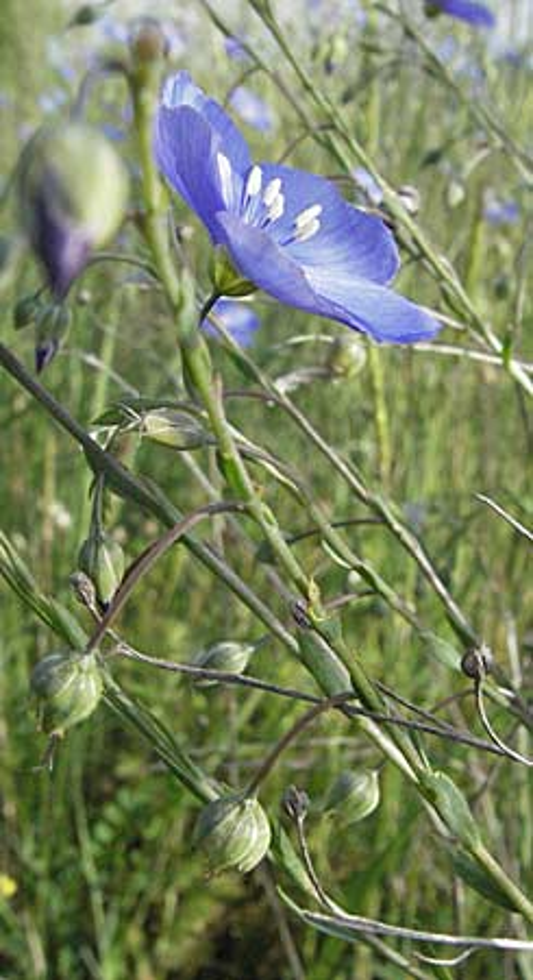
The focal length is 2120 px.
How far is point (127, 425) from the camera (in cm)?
16.0
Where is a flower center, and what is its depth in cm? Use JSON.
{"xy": [275, 207], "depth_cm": 19.2}
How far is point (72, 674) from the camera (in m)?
0.151
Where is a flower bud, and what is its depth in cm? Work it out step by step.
Position in the image: (70, 197)
Edges: (59, 297), (75, 123)
Apparent size = sqrt((75 - 59)**2 + (297 - 123)**2) = 175 px
Actual size ~ 1.0 cm
Depth = focal length * actual size / apparent size = 2120 * 1.0 / 175 = 12.1 cm
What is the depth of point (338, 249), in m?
0.196
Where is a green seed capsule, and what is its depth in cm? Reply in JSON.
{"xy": [66, 689], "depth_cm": 15.1}
